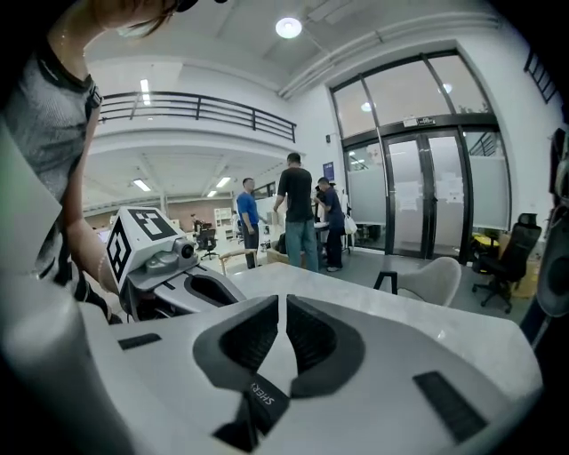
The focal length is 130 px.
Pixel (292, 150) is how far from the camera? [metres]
The depth is 3.015 metres.
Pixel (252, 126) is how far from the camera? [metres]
The depth is 2.489 metres.
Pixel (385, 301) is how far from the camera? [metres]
The depth is 0.355 metres.
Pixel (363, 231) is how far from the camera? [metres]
The depth is 2.820 metres.
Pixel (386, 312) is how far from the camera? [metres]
The depth is 0.309 metres.
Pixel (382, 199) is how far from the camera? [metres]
The depth is 2.356 metres.
